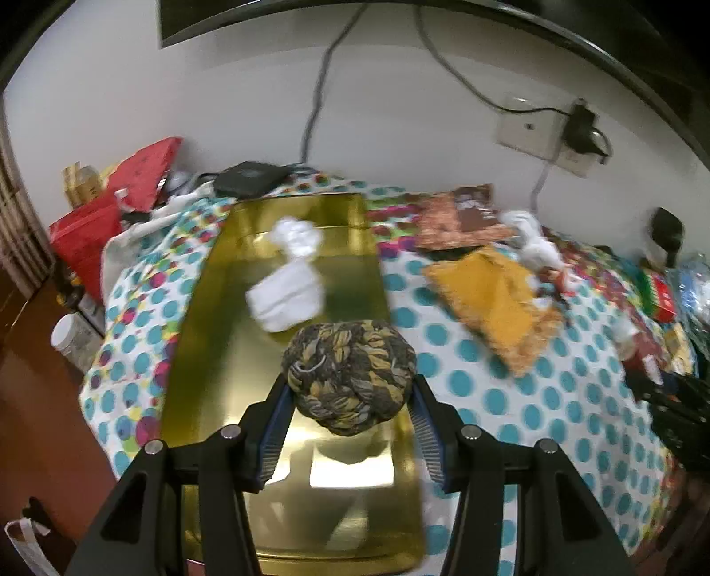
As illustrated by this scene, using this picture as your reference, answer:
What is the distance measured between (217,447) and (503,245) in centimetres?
38.7

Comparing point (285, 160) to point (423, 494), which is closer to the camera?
point (423, 494)

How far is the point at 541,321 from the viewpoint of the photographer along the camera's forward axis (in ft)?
0.69

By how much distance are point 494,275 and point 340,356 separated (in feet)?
0.63

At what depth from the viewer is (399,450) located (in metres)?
0.17

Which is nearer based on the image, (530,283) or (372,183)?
(530,283)

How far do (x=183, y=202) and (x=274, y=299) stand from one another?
0.31 m

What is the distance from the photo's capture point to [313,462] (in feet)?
0.55

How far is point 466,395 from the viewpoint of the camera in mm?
203

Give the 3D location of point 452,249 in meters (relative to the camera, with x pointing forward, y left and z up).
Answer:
(0.317, -0.127, 0.070)

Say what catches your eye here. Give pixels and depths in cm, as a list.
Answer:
- orange packet [492, 297]: 22.2 cm
- braided brown-and-yellow ball [350, 376]: 10.0 cm
- brown packet [461, 217]: 29.9 cm
- gold tin tray [212, 376]: 20.4 cm

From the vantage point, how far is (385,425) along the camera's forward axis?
7.30 inches

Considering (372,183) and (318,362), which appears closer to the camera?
(318,362)

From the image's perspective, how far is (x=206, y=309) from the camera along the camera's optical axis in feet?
0.72

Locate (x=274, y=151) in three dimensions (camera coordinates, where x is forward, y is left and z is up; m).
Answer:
(0.426, 0.139, 0.281)

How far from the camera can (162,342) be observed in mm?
227

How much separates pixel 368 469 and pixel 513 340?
15.7 centimetres

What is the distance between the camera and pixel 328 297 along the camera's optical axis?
26.2cm
